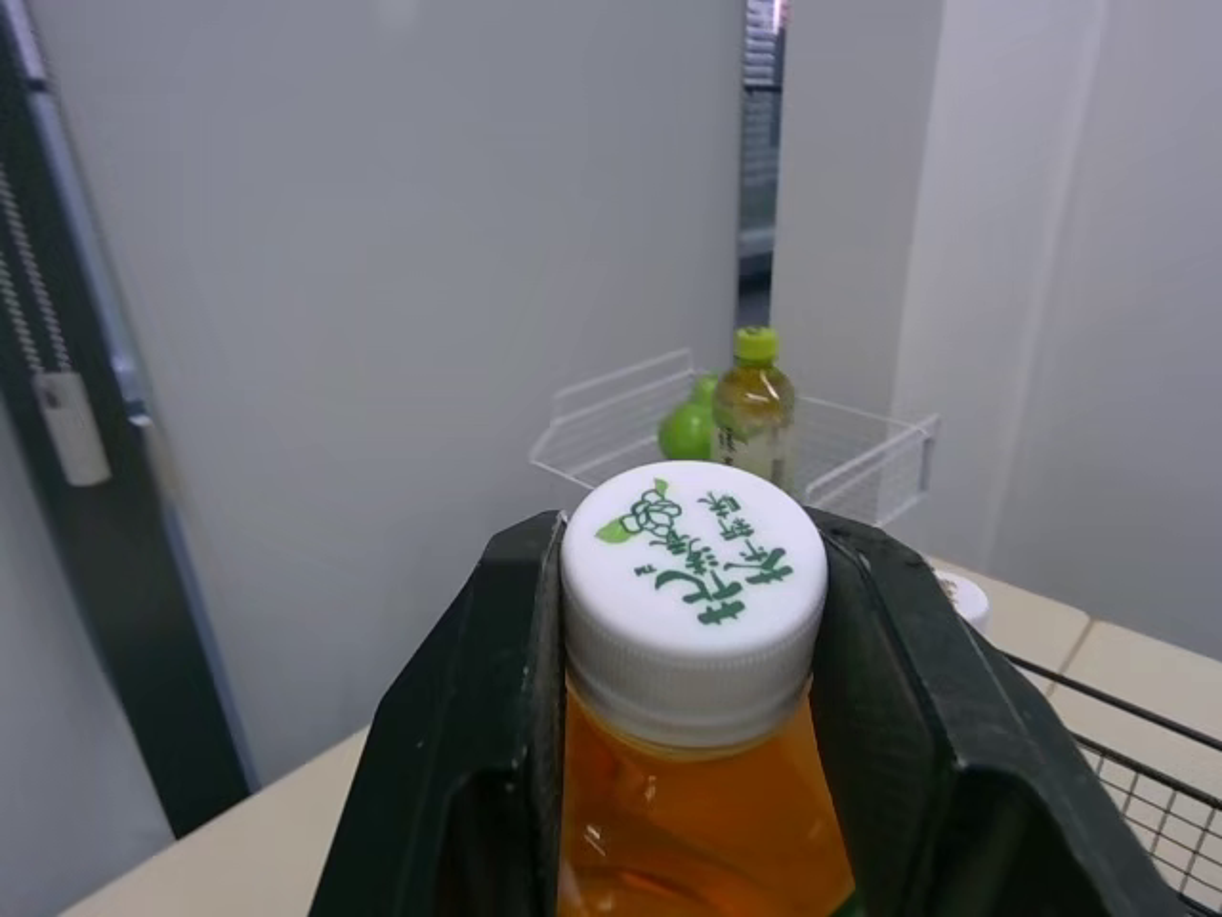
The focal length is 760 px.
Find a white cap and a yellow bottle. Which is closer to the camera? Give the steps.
White cap: at (694, 568), depth ≈ 8.4 cm
Yellow bottle: at (753, 396), depth ≈ 53.7 cm
Depths: 8.4 < 53.7
Answer: white cap
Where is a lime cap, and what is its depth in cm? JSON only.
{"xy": [757, 342], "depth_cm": 52.9}
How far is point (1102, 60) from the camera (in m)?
1.02
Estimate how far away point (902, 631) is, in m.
0.07
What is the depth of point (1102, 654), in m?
0.66
